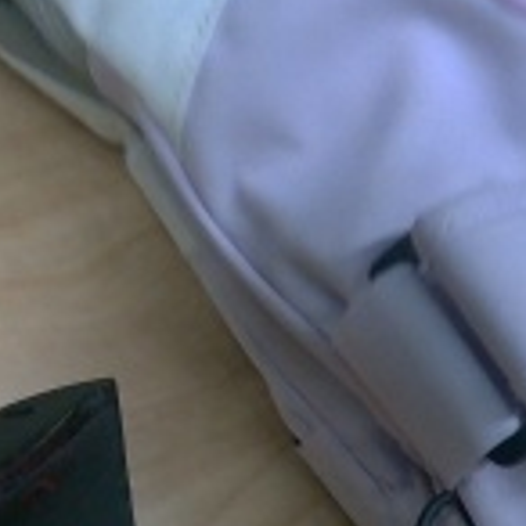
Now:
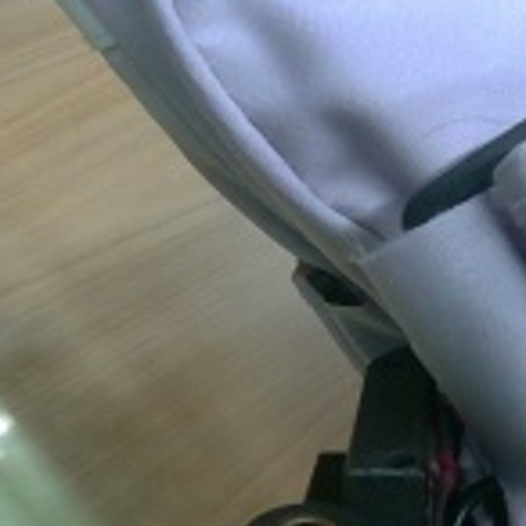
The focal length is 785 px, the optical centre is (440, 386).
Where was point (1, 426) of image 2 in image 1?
out of view
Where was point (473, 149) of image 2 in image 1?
moved
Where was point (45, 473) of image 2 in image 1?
out of view
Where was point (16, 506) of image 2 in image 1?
out of view
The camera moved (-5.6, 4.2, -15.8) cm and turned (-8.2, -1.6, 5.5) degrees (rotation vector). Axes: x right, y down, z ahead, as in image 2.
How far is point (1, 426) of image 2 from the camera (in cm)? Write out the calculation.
Match in image 1: out of view, so can't triangulate
Depth ≈ 23.2 cm
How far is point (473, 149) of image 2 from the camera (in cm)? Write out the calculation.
Match in image 1: it moved, so can't triangulate
Depth ≈ 7.4 cm
